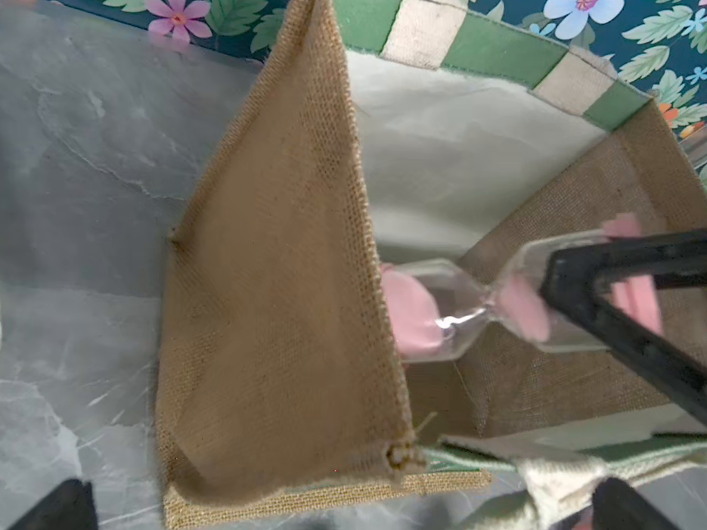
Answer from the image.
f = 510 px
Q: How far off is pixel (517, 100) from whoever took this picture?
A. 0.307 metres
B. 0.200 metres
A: A.
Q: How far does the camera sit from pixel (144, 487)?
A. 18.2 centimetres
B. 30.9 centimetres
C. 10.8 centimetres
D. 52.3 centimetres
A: B.
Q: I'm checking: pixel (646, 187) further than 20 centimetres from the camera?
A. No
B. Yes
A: B.
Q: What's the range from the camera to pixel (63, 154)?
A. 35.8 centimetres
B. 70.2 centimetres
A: A.
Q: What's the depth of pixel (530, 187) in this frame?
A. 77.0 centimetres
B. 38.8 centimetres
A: B.
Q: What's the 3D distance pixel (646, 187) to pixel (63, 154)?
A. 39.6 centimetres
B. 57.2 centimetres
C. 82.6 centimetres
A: A.
